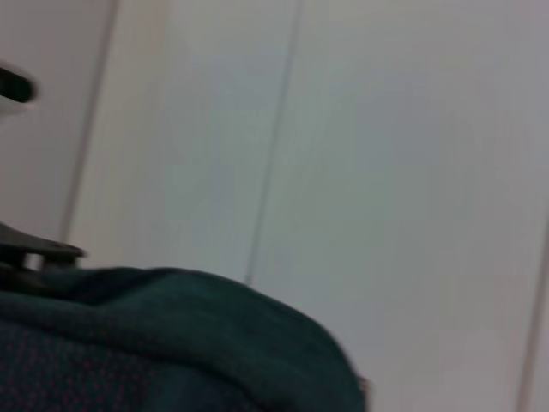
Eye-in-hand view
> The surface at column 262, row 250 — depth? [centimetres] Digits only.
59.3
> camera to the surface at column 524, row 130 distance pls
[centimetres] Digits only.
39.3
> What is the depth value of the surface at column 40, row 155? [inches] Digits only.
37.6
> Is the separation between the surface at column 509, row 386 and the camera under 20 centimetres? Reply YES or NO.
NO
